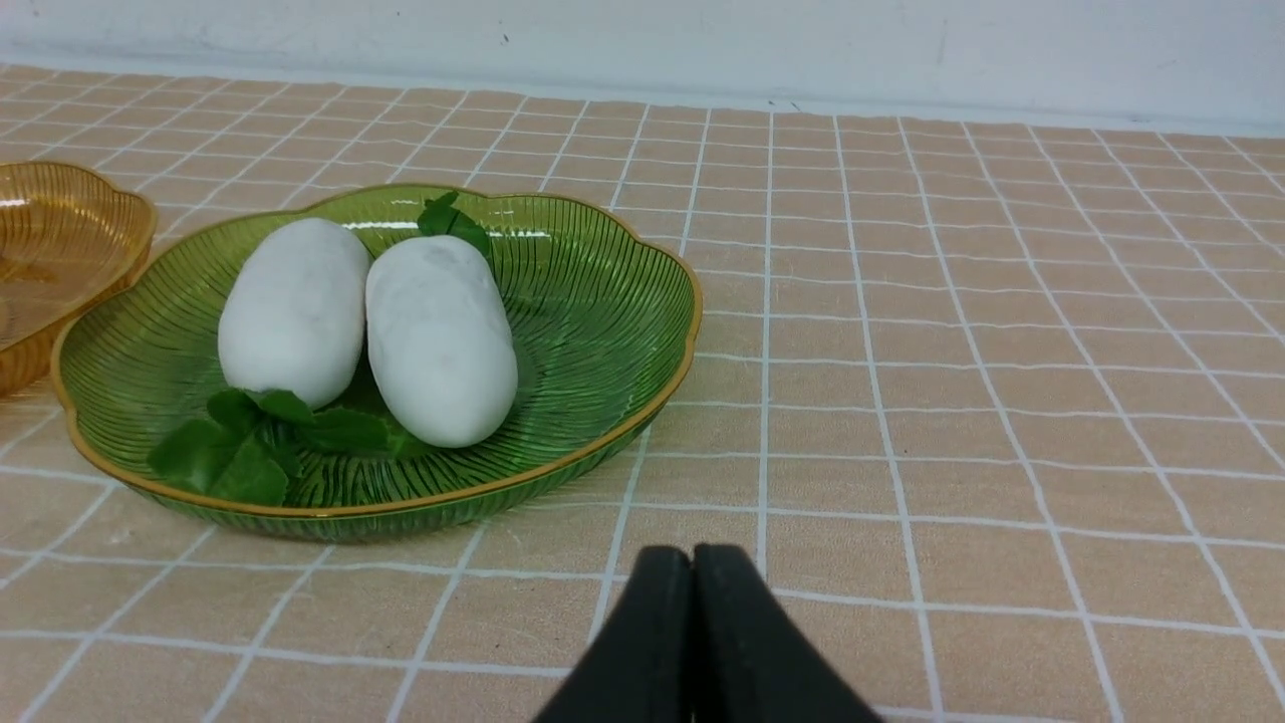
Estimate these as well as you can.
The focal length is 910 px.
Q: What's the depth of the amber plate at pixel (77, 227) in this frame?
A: 45.4 centimetres
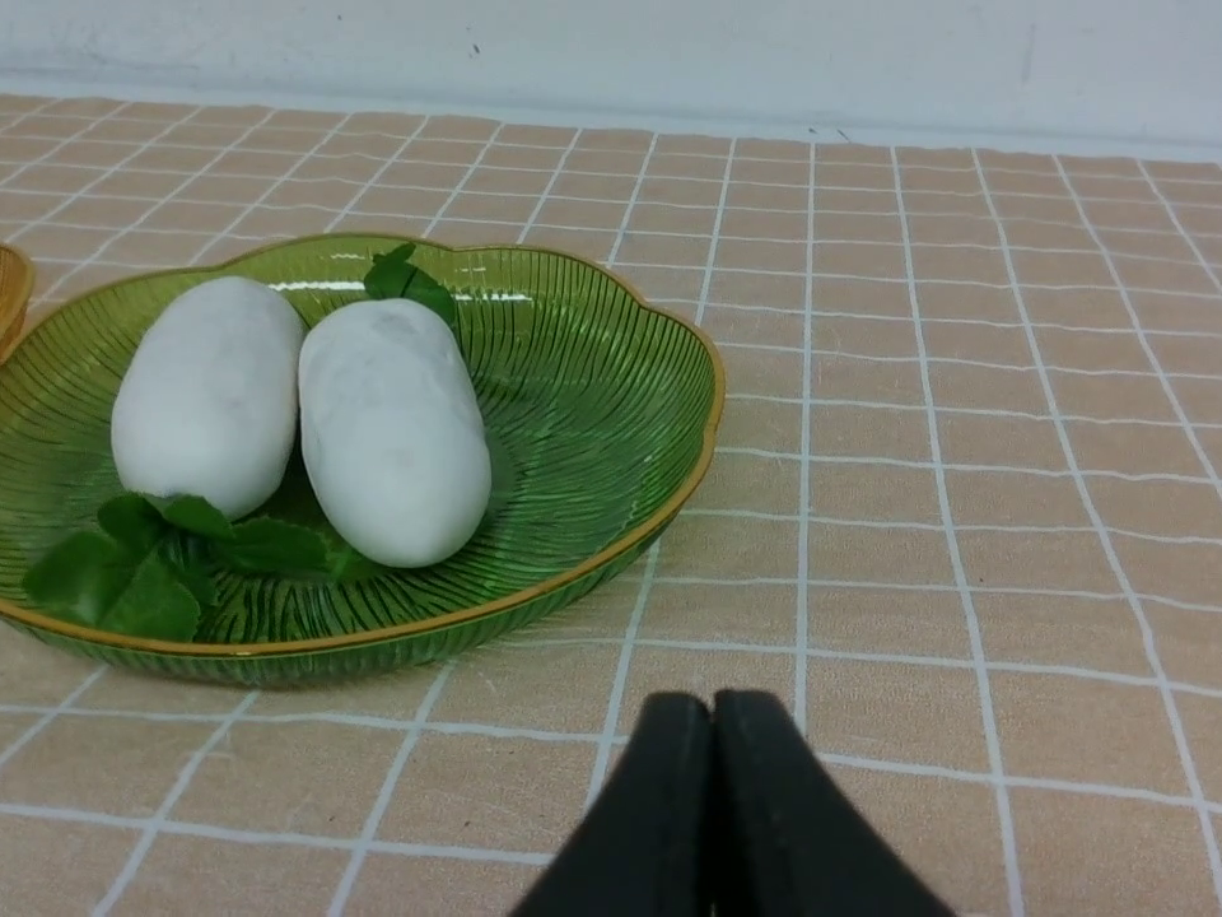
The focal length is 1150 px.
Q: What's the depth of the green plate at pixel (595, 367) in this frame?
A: 42.9 centimetres
